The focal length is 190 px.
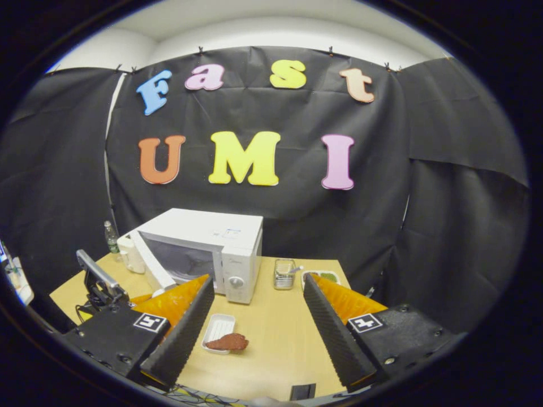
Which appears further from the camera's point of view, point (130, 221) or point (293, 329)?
point (130, 221)

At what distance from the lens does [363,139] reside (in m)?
0.78

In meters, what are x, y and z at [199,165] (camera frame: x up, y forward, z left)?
(0.234, 0.889, 0.377)

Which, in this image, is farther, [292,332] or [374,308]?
[292,332]

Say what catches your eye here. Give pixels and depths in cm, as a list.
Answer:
- open oven (223, 249): 46.0 cm
- meat (227, 342): 27.9 cm

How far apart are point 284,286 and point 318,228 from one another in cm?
41.4

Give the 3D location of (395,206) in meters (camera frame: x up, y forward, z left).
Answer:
(-0.010, 0.844, -0.707)

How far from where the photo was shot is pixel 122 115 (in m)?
0.75

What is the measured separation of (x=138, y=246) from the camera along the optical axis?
0.42m

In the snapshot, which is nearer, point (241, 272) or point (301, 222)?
point (241, 272)

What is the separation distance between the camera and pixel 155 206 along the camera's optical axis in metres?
0.93

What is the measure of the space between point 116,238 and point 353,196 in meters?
1.19

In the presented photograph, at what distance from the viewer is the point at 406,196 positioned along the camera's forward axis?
82.1 centimetres

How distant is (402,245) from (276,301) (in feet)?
2.73

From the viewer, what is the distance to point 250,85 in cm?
76.9

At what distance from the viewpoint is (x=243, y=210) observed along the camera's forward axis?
37.03 inches

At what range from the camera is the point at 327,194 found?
2.860ft

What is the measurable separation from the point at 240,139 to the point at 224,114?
0.19 metres
